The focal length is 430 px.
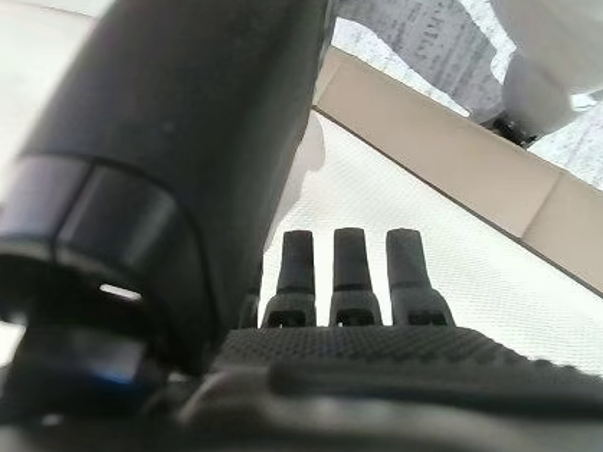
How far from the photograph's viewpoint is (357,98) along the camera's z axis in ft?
1.44

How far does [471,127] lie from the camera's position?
0.42 m

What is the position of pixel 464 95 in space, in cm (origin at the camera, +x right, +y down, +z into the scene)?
(22.7, -18.3, 62.0)

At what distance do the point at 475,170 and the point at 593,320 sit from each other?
149 mm

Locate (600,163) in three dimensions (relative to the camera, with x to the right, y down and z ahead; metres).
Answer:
(0.388, -0.082, 0.585)

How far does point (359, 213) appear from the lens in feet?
1.18

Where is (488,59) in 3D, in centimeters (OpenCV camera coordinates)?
(25.6, -22.8, 60.8)

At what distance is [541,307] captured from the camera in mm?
338

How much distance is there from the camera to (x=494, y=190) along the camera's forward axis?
391mm

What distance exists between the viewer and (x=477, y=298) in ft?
1.10

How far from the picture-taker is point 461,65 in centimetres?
61.7

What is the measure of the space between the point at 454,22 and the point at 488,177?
0.33 m

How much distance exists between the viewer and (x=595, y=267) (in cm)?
36.3

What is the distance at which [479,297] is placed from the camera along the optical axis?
1.101 ft

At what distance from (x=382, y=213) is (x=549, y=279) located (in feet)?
0.45

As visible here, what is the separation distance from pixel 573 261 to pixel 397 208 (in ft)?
0.48

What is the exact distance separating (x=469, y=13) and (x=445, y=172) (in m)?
0.33
